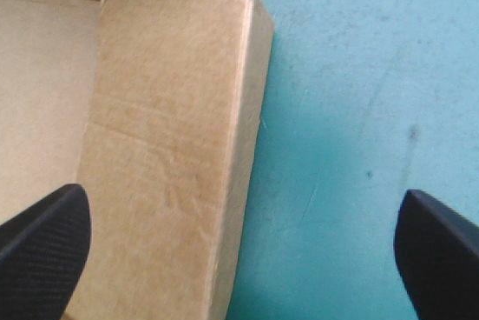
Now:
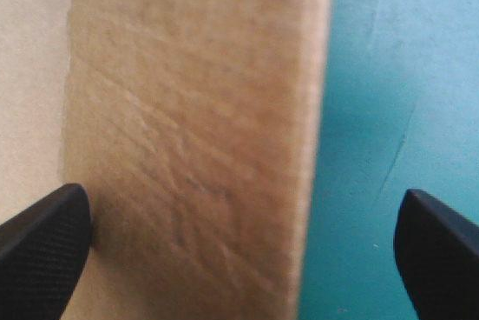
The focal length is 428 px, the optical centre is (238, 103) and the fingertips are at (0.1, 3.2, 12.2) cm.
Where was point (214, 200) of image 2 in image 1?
[189, 180]
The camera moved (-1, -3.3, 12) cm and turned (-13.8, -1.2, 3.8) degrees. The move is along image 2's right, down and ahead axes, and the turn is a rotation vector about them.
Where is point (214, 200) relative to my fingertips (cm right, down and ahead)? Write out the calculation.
Same point in image 1: (189, 180)
Lens distortion: small
Corrected for the turn = (189, 180) rotated by (13.8, 1.2, -3.8) degrees = (200, 79)
Parallax in y = 79 - 200 = -121 px
Pixels from centre = 79 - 103 = -24 px
Depth = (focal length * move down - pixels from centre * move ahead) / parallax = (428 * (-3.3) - (-24) * 12) / (-121) = (-1412.4 - (-288)) / (-121) = -1124.4 / (-121) = 9.3 cm
Right of the camera = (x - centre x) * depth / focal length = (214 - 238) * 9.3 / 428 = -0.5 cm
Down from the camera = (y - centre y) * depth / focal length = (200 - 103) * 9.3 / 428 = 2.1 cm
From the fingertips = (right, down, depth) - fingertips = (-0.5, 2.1, 9.3) - (0.1, 3.2, 12.2) = (-0.6, -1.1, -2.9) cm
Between the fingers? no
